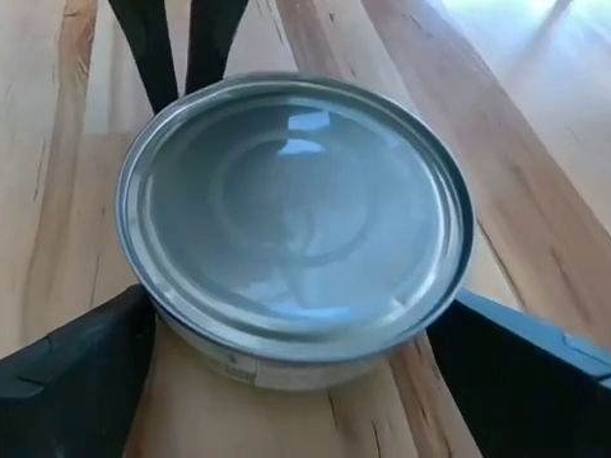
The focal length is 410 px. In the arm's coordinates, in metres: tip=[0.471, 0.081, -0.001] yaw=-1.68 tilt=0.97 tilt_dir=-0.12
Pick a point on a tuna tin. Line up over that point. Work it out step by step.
Tuna tin: pixel (295, 223)
Going straight down, the gripper lands at: (296, 298)
Error right in the image ~ -0.003 m
Error up in the image ~ 0.004 m
Image right, in the arm's axes = (cos(yaw), sin(yaw)) = (cos(-1.68), sin(-1.68)) = (-0.109, -0.994)
Image up, in the arm's axes = (-sin(yaw), cos(yaw)) = (0.994, -0.109)
Move = error right * image right + error up * image up = -0.003 * (-0.109, -0.994) + 0.004 * (0.994, -0.109) = (0.004, 0.003) m
Goal = tip + move = (0.471, 0.081) + (0.004, 0.003) = (0.475, 0.084) m
Distance to move = sqrt(0.004**2 + 0.003**2) = 0.005 m
Lined up to begin with (within 0.02 m)? 0.005 < 0.02, so yes
